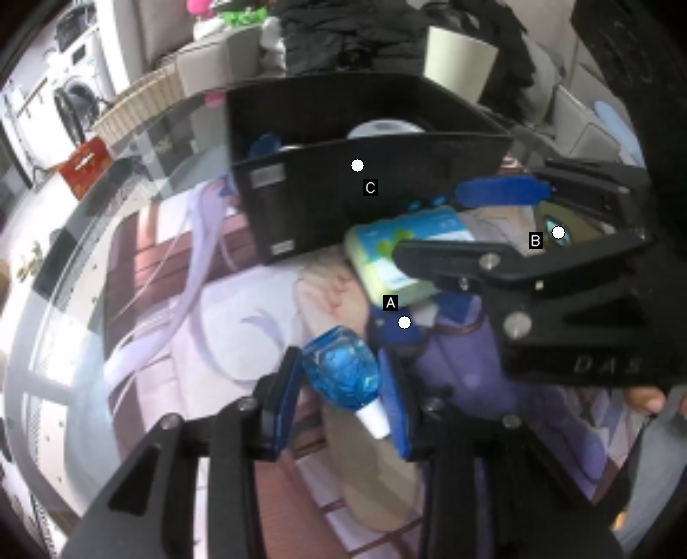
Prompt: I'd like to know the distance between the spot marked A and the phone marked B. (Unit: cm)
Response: 17.9

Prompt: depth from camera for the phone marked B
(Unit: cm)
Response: 17.5

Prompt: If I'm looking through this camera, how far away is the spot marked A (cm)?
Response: 14.1

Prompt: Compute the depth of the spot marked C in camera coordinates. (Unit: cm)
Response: 11.6

